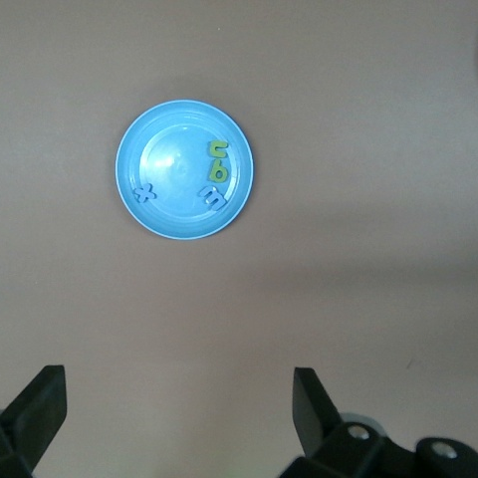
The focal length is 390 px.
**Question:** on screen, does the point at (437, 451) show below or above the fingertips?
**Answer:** Below

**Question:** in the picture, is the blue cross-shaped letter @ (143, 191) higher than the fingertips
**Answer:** Yes

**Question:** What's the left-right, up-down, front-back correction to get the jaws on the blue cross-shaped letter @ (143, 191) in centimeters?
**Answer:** Left by 7.9 cm, up by 10.3 cm and forward by 42.3 cm

